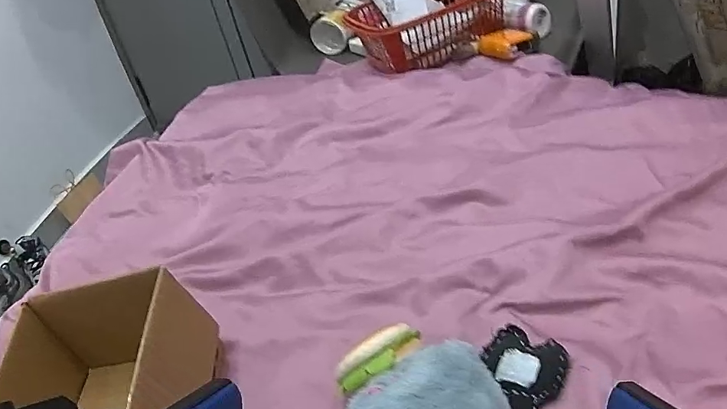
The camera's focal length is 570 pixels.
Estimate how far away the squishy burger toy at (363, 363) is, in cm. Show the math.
Physical span ≈ 5.7 cm
Endpoints: (336, 383), (413, 328)
Span in the image = sqrt((413 - 336)^2 + (383 - 328)^2) = 95 px
Depth = focal length * physical span / span in the image = 570 * 5.7 / 95 = 34.2 cm
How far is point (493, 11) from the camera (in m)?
0.695
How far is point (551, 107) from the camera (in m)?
0.538
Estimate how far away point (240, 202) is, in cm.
53.1
